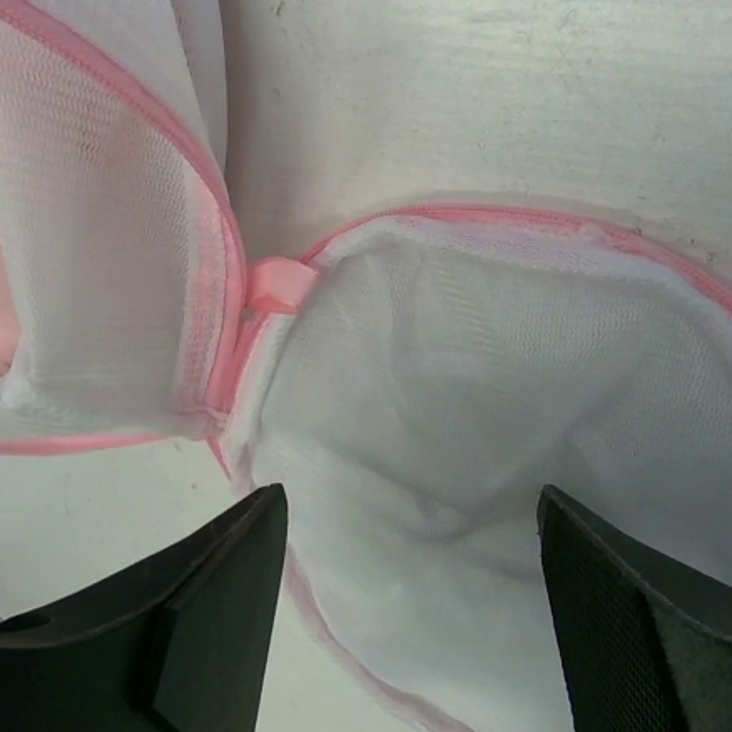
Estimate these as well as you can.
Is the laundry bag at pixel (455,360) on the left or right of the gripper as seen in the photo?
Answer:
right
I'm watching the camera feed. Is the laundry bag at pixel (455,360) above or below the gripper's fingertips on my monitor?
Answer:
above
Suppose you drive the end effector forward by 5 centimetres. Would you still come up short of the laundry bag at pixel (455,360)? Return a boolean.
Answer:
false
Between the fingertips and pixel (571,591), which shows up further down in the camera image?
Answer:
pixel (571,591)
